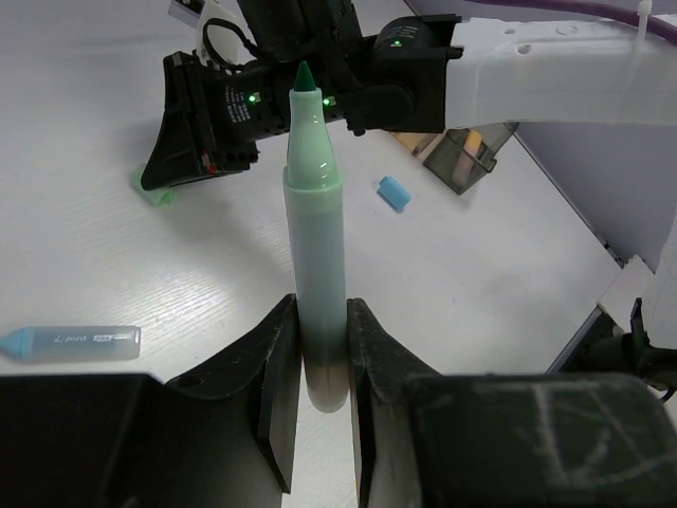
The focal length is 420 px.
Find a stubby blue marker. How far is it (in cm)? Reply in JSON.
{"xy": [43, 344], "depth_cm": 29.9}
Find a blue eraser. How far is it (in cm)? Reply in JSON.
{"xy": [391, 191], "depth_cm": 52.4}
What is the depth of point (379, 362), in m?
0.085
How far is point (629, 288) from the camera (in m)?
0.679
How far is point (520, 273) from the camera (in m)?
0.581
